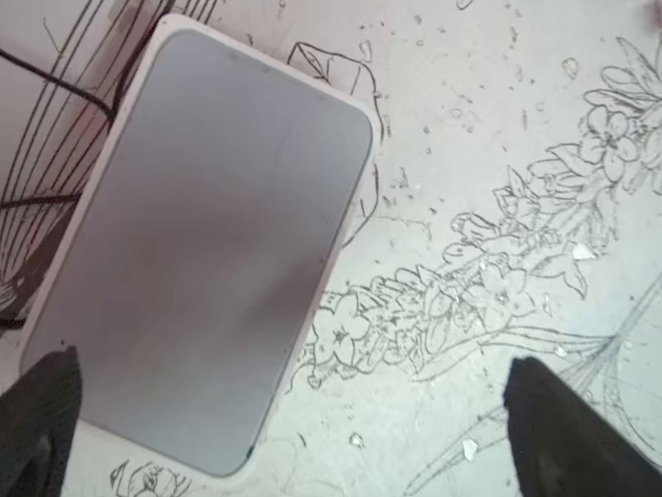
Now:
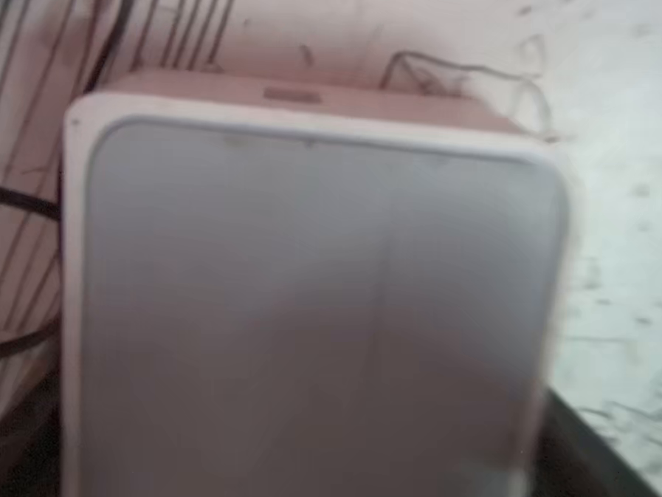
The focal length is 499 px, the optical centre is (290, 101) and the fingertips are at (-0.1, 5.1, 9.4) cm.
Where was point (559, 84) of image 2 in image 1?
[379, 67]
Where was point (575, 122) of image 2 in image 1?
[388, 88]
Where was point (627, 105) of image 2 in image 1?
[415, 81]
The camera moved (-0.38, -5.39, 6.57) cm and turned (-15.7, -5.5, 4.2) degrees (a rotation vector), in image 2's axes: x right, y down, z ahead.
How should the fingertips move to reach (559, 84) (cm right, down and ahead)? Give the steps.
Same point in image 1: (379, 67)
Lens distortion: small
With the camera's turn undone = (379, 67) rotated by (15.7, 5.5, -4.2) degrees = (429, -88)
Parallax in y = -88 - 84 = -172 px
Pixels from centre = -88 - 101 = -189 px
Depth = (focal length * move down - pixels from centre * move ahead) / parallax = (499 * (-5.39) - (-189) * 6.57) / (-172) = (-2689.61 - (-1241.73)) / (-172) = -1447.88 / (-172) = 8.4 cm
Right of the camera = (x - centre x) * depth / focal length = (559 - 290) * 8.4 / 499 = 4.5 cm
Down from the camera = (y - centre y) * depth / focal length = (84 - 101) * 8.4 / 499 = -0.3 cm
From the fingertips = (right, down, depth) - fingertips = (4.5, -0.3, 8.4) - (-0.1, 5.1, 9.4) = (4.6, -5.4, -1.0) cm
Between the fingers? no
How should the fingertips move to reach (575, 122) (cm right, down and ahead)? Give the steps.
Same point in image 1: (388, 88)
Lens distortion: small
With the camera's turn undone = (388, 88) rotated by (15.7, 5.5, -4.2) degrees = (439, -65)
Parallax in y = -65 - 122 = -187 px
Pixels from centre = -65 - 101 = -166 px
Depth = (focal length * move down - pixels from centre * move ahead) / parallax = (499 * (-5.39) - (-166) * 6.57) / (-187) = (-2689.61 - (-1090.62)) / (-187) = -1598.99 / (-187) = 8.6 cm
Right of the camera = (x - centre x) * depth / focal length = (575 - 290) * 8.6 / 499 = 4.9 cm
Down from the camera = (y - centre y) * depth / focal length = (122 - 101) * 8.6 / 499 = 0.4 cm
From the fingertips = (right, down, depth) - fingertips = (4.9, 0.4, 8.6) - (-0.1, 5.1, 9.4) = (5.0, -4.7, -0.8) cm
Between the fingers? no
